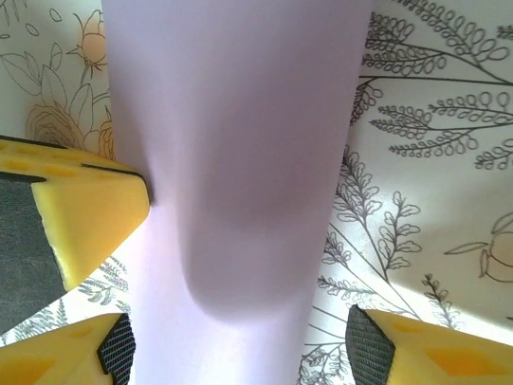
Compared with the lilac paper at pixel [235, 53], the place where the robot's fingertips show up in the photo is lower.
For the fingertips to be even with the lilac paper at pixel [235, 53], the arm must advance 3.3 cm.
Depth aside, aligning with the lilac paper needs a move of 0.1 cm left and 6.2 cm up.
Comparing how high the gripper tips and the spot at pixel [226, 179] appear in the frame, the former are lower.
